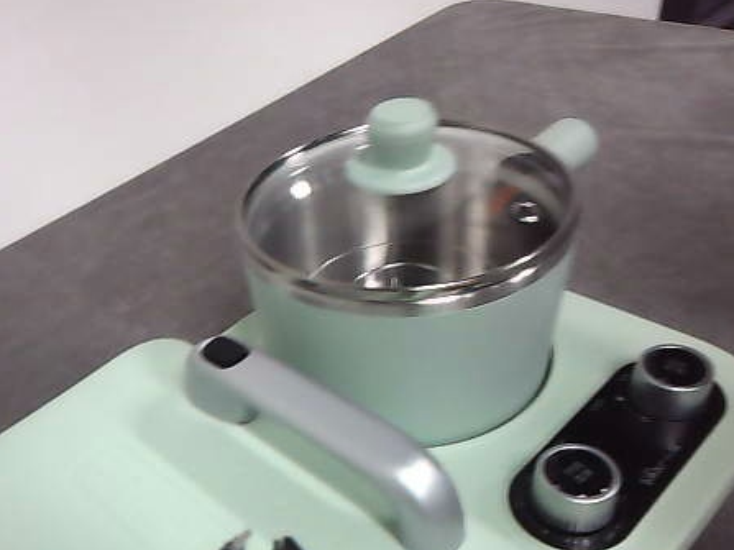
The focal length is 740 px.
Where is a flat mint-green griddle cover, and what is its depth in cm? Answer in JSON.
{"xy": [135, 534], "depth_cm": 30.9}
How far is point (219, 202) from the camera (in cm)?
67.3
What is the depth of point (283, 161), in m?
0.397
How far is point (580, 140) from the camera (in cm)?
43.2
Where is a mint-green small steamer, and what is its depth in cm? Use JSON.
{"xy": [412, 335], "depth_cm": 31.3}
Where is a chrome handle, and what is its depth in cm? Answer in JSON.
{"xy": [330, 442], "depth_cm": 27.8}
